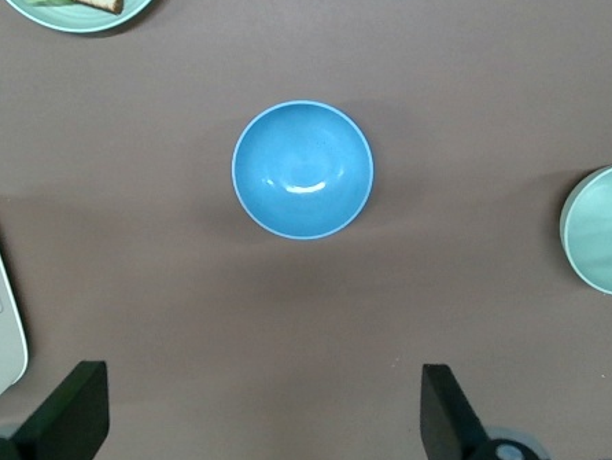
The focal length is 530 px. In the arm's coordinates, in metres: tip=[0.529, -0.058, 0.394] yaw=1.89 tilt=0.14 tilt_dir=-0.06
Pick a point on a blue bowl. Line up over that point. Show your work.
Blue bowl: pixel (301, 158)
Spot straight below the gripper: (309, 155)
Offset right in the image: about -0.009 m
Offset up in the image: about -0.004 m
Image right, in the arm's axes = (cos(yaw), sin(yaw)) = (cos(1.89), sin(1.89)) = (-0.314, 0.949)
Image up, in the arm's axes = (-sin(yaw), cos(yaw)) = (-0.949, -0.314)
Move = offset right * image right + offset up * image up = -0.009 * (-0.314, 0.949) + (-0.004) * (-0.949, -0.314) = (0.007, -0.007) m
Target = tip + move = (0.529, -0.058) + (0.007, -0.007) = (0.536, -0.065) m
Distance to move = sqrt(0.007^2 + (-0.007)^2) = 0.010 m
Lined up already (within 0.02 m)? 0.010 < 0.02, so yes
